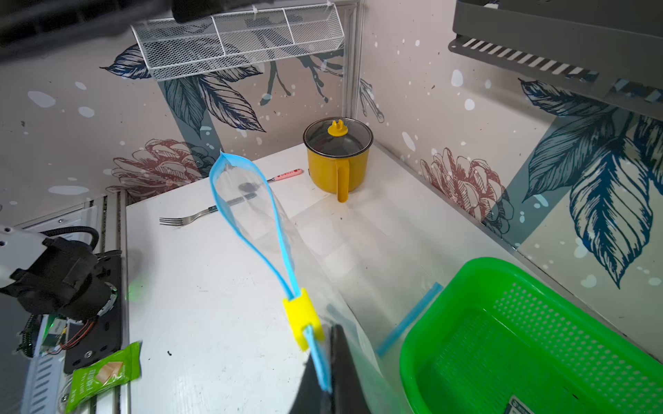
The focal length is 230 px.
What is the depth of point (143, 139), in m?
0.589
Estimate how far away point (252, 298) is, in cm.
43.9
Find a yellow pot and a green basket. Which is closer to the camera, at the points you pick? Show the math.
Yellow pot: pixel (337, 138), depth ≈ 55.8 cm
Green basket: pixel (500, 341), depth ≈ 38.7 cm
Comparison: 38.7 < 55.8
Closer to the camera: green basket
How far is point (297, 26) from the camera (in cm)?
57.2
